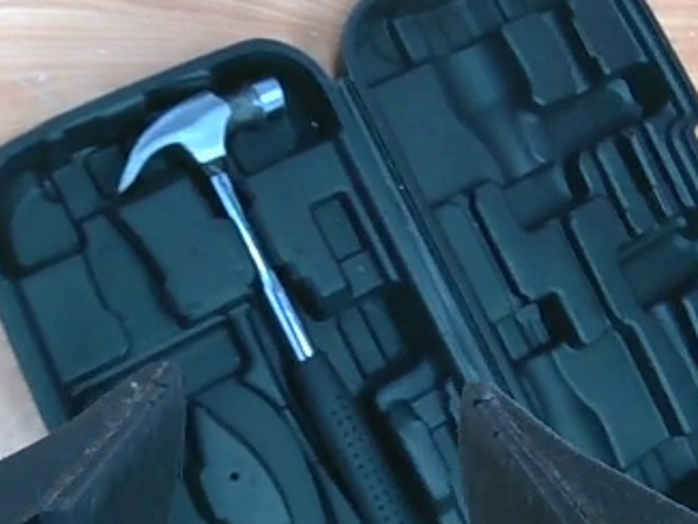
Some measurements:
Which is closer: point (157, 224), point (611, 110)?
Point (157, 224).
Given point (325, 82) and point (643, 102), return the one closer to the camera.
Point (325, 82).
Which is the closer of the two, point (132, 110) or point (585, 248)?
Point (132, 110).
From where this photo was taken, how far away is point (387, 252)?
32.3 cm.
Estimate the true distance between point (643, 102) and point (611, 110).
1.6 cm.
How far is it from point (157, 224) over to point (132, 110)?
4.2 cm.
